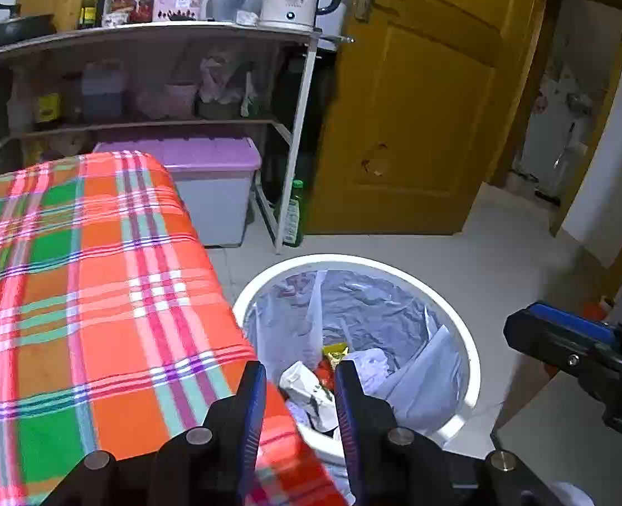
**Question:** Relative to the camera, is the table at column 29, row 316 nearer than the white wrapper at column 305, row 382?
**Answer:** yes

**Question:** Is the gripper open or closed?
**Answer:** It's open.

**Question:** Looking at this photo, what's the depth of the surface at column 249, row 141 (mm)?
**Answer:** About 1112 mm from the camera.

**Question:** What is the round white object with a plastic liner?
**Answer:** It's a trash bin.

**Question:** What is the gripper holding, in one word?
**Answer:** Nothing

